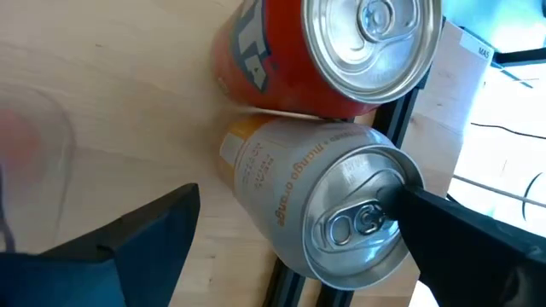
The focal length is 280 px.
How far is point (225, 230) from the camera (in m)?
0.213
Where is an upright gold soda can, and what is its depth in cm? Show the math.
Location: (278, 174)
Edge pixels: (298, 274), (330, 123)
Span in the image = √((330 - 298)² + (274 - 123)²) = 154 px
True span ≈ 5.8 cm
Depth = focal length × true span / span in the image = 280 × 5.8 / 154 = 10.5 cm
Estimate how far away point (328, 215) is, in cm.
9.2
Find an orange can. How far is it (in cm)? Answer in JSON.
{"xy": [341, 52], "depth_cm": 8.6}
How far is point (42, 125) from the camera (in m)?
0.158
